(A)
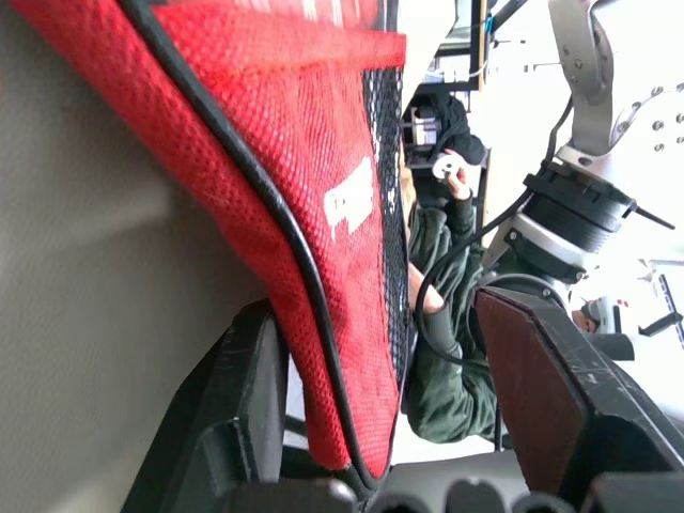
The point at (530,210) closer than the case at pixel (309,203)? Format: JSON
{"estimate": false}
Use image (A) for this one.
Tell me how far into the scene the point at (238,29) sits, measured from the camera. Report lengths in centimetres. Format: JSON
{"estimate_cm": 6.2}
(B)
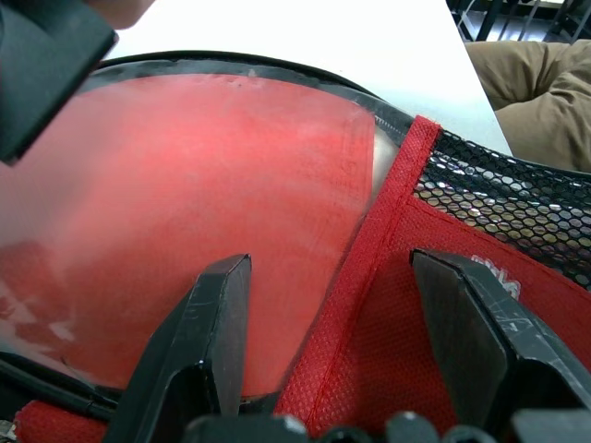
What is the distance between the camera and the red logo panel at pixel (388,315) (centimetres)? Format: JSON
{"estimate_cm": 10.1}
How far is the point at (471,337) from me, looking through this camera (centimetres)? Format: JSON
{"estimate_cm": 7.2}
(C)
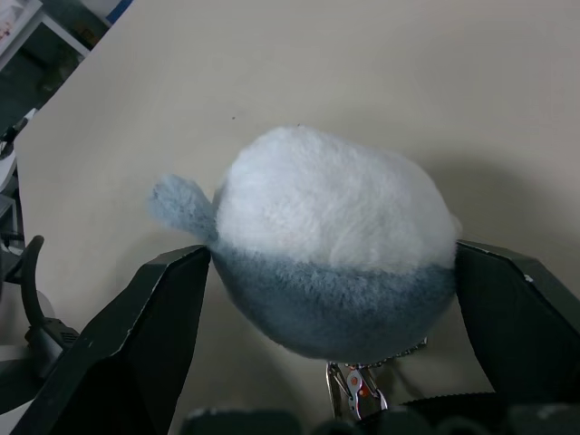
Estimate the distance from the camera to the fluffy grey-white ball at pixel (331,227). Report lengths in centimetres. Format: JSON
{"estimate_cm": 8.3}
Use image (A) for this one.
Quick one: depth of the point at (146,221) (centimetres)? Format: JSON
{"estimate_cm": 8.7}
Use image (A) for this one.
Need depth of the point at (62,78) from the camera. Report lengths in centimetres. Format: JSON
{"estimate_cm": 6.8}
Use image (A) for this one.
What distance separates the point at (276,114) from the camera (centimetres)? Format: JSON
{"estimate_cm": 6.7}
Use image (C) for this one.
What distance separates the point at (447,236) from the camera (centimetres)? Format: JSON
{"estimate_cm": 8.5}
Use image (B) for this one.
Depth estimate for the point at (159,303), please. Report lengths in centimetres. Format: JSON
{"estimate_cm": 10.2}
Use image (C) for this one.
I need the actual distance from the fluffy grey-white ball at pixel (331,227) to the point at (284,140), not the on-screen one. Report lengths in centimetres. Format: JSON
{"estimate_cm": 2.4}
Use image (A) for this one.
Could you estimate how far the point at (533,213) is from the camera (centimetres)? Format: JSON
{"estimate_cm": 24.1}
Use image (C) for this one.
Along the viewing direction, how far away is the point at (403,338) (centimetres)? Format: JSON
{"estimate_cm": 8.6}
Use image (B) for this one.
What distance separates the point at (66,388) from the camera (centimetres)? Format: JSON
{"estimate_cm": 8.4}
